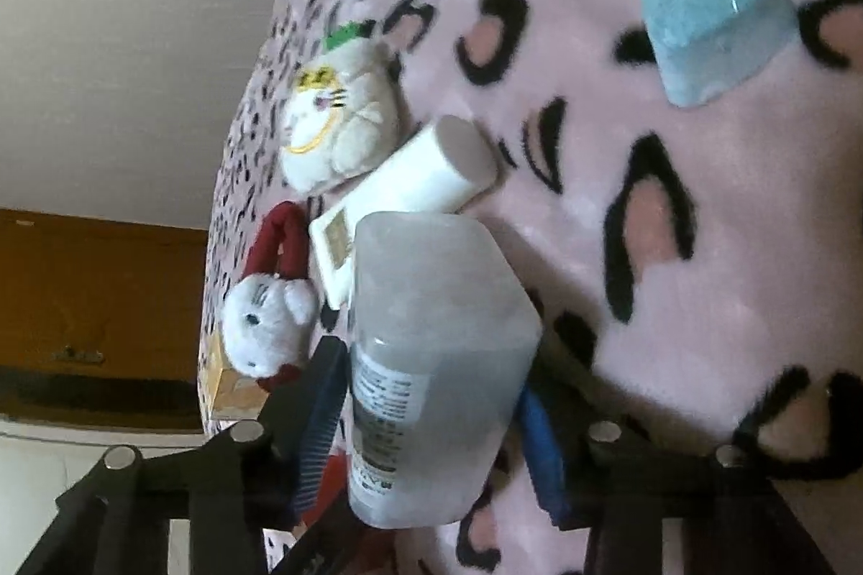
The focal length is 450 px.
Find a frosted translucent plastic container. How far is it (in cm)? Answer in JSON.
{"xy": [446, 327], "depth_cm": 8.1}
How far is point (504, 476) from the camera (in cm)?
11.3
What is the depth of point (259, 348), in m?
0.226
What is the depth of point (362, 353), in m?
0.082
